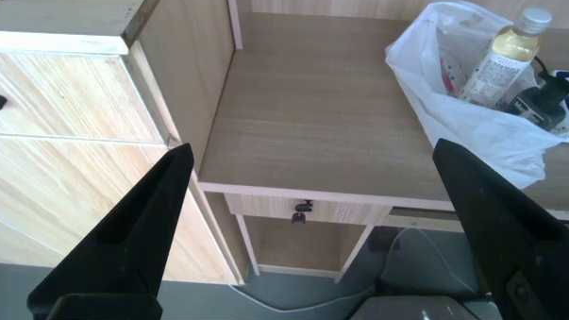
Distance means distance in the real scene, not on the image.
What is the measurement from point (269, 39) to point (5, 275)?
122.5cm

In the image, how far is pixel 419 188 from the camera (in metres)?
0.485

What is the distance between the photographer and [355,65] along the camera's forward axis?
0.649 metres

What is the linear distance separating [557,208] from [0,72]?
723 mm

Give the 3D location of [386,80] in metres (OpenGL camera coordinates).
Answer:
(0.200, 0.155, -0.627)

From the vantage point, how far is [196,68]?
1.491 ft

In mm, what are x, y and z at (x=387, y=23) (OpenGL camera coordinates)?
(237, 316, -738)

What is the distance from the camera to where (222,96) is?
0.588 m

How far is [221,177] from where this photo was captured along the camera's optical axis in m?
0.490

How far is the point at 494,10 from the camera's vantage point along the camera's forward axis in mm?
706

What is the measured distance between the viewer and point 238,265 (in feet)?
2.935

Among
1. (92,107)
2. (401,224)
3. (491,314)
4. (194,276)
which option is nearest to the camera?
(92,107)

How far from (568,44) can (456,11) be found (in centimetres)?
35.1

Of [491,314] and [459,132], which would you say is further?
[491,314]

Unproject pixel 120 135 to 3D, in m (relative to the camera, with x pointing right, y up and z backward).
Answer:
(-0.199, 0.029, -0.381)

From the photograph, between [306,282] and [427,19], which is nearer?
[427,19]

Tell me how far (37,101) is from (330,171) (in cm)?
38.4

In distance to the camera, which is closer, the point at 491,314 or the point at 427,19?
the point at 427,19

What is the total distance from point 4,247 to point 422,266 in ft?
4.291

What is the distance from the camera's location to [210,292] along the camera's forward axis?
3.457 feet

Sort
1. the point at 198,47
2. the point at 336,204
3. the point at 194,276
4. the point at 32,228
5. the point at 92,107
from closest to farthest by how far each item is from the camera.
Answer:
the point at 92,107, the point at 198,47, the point at 336,204, the point at 32,228, the point at 194,276

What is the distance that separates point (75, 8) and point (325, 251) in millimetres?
922

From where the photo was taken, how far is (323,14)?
742 millimetres
